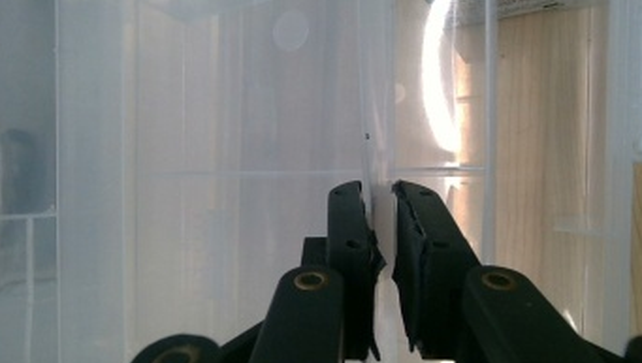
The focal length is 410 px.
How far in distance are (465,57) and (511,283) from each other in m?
0.226

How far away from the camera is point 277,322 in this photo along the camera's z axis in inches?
2.50

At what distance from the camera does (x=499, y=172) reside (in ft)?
0.817

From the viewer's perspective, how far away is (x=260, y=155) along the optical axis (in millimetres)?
231

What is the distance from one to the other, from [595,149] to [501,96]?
0.061 m

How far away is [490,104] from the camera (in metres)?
0.248

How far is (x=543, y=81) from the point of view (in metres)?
0.238

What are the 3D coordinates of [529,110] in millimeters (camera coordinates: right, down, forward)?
(126, -43, 241)

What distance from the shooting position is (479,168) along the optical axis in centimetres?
25.8

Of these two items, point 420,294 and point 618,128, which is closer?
point 420,294

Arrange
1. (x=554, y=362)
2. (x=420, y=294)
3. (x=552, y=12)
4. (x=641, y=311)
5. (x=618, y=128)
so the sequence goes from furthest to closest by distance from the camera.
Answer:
(x=552, y=12), (x=641, y=311), (x=618, y=128), (x=420, y=294), (x=554, y=362)

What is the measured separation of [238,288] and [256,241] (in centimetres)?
3.1

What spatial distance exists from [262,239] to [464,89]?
6.30 inches

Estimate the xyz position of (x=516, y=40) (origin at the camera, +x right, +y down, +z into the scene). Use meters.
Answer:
(0.119, -0.086, 0.245)

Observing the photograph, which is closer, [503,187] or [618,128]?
[618,128]

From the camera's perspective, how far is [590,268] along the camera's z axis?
0.221 m

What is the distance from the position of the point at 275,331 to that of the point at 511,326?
35mm

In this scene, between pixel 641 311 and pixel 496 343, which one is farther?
pixel 641 311

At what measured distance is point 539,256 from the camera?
0.237 metres

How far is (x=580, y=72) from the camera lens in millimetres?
228

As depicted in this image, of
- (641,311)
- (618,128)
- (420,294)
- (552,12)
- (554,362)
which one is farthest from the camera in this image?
(552,12)

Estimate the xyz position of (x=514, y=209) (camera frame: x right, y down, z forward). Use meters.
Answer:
(0.119, 0.017, 0.245)

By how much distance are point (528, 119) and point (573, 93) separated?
27 millimetres
